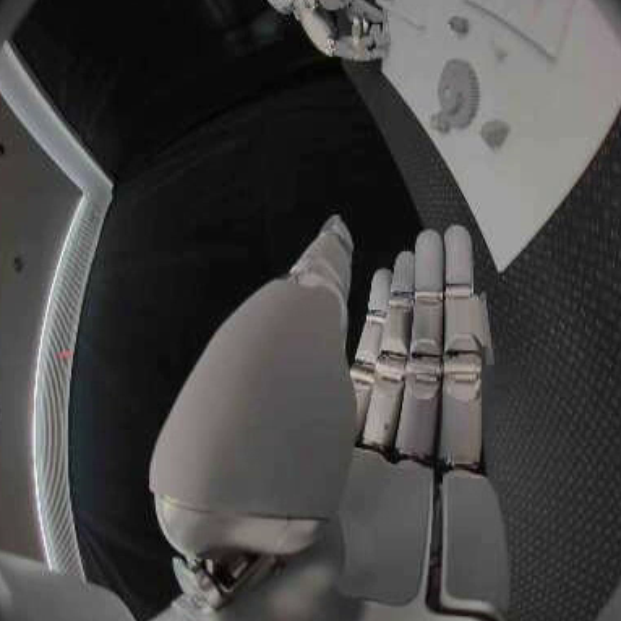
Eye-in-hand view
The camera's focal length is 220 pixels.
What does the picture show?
A wrist camera view of a grey robotic hand with jointed fingers, with a white surface holding a few small grey parts at the upper right and part of another robotic hand at the top.

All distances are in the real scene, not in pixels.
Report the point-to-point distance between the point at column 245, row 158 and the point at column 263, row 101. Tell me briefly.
About 21.2 in apart.

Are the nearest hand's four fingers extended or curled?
The four fingers are extended.

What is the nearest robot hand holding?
Nothing visible

